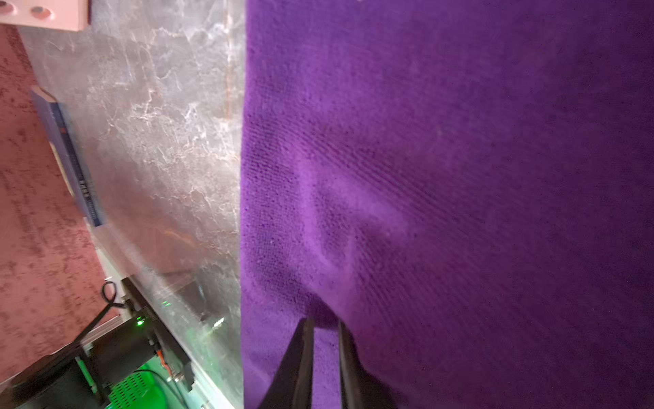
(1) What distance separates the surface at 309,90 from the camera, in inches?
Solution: About 3 inches.
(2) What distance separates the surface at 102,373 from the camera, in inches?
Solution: About 12 inches.
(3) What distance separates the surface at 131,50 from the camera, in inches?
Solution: About 6 inches.
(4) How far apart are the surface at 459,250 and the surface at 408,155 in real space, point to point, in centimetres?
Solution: About 3 centimetres.
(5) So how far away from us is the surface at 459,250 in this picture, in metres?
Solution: About 0.06 metres.
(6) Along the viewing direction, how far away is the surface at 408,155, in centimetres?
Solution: About 6 centimetres.
